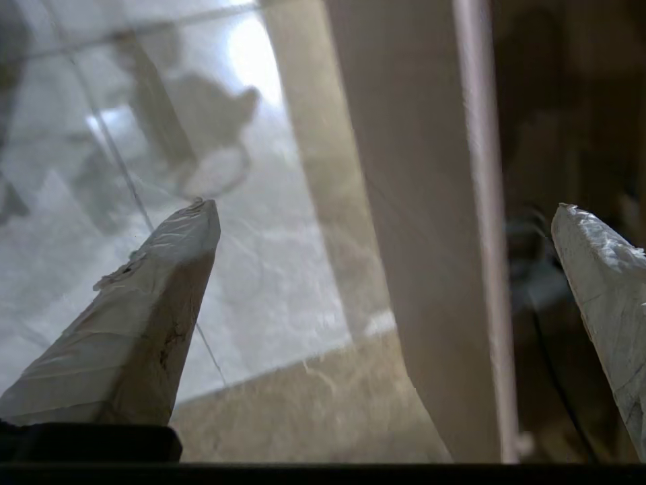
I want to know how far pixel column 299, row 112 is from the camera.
Approximately 65.1 centimeters
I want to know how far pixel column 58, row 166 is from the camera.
Approximately 62.4 centimeters
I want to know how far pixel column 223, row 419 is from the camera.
Approximately 76.3 centimeters
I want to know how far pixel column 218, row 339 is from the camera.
Approximately 76.6 centimeters
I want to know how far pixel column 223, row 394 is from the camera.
Approximately 80.6 centimeters
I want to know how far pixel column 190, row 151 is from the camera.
Approximately 64.3 centimeters
